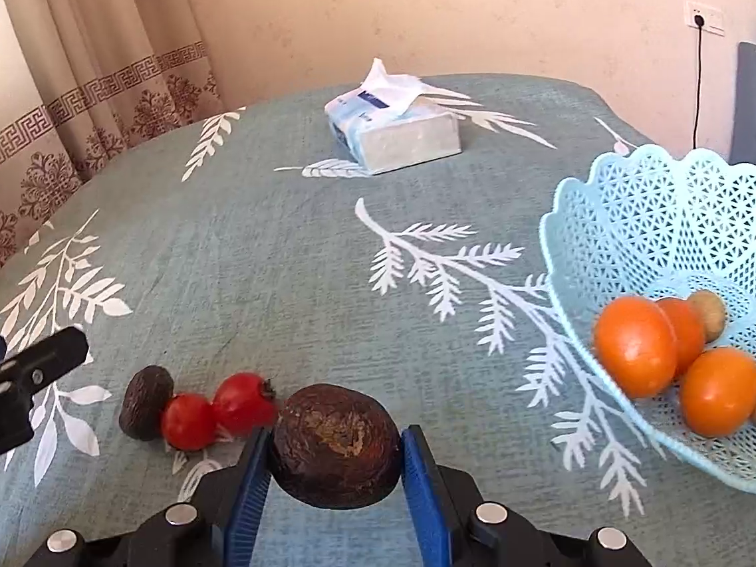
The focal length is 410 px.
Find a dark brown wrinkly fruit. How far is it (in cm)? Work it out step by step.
Pixel: (335, 441)
Edges: (322, 507), (352, 390)
Size in the image = √((352 - 322)² + (507 - 390)²) = 121 px
Physical size ≈ 3.5 cm
Distance from the camera = focal length · physical size / size in the image = 410 · 3.5 / 121 = 11.9 cm
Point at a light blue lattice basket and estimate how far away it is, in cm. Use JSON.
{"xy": [653, 225], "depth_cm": 18.4}
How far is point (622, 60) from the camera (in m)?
0.742
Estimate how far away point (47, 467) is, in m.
0.196
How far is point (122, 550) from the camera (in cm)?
7.0
